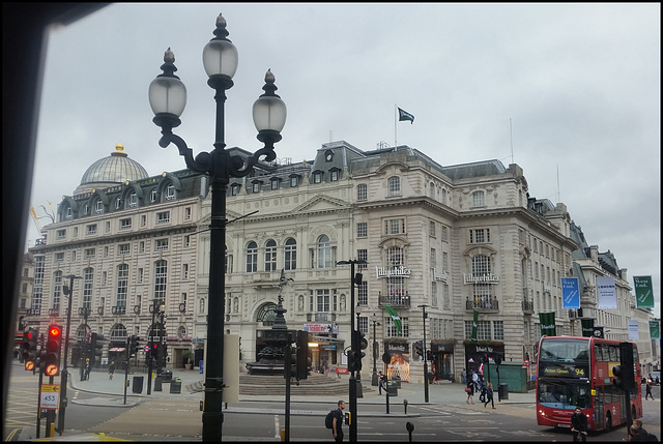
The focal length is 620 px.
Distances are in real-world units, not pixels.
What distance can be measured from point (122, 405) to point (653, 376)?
175 ft

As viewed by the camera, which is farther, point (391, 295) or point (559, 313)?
point (559, 313)

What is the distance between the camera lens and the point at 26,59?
19.9ft

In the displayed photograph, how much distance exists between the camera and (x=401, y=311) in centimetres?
5659

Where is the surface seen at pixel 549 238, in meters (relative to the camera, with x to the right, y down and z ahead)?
(26.13, 1.99, 74.31)

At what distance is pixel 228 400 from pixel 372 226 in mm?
49785

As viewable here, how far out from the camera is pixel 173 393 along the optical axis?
4278cm

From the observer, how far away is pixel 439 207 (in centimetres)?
5912

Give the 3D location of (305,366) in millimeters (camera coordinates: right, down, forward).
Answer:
(-628, 3450, 14750)

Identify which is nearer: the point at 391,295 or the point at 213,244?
the point at 213,244

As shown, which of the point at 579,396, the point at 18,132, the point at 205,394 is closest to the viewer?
the point at 18,132

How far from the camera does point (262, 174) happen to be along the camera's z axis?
7256 cm

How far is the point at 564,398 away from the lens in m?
26.4

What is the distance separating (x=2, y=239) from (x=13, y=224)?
19 centimetres

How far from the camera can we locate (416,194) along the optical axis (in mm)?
57344

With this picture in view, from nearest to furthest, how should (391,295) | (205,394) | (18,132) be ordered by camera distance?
(18,132) < (205,394) < (391,295)

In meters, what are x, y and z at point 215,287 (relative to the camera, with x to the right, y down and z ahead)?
(-1.90, 1.08, 10.22)

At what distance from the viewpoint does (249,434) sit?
23.9 metres

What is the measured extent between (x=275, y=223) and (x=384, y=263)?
45.7 feet

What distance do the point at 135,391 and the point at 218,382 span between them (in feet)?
118

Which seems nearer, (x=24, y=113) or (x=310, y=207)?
(x=24, y=113)

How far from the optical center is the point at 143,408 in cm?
3394

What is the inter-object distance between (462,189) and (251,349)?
27607mm
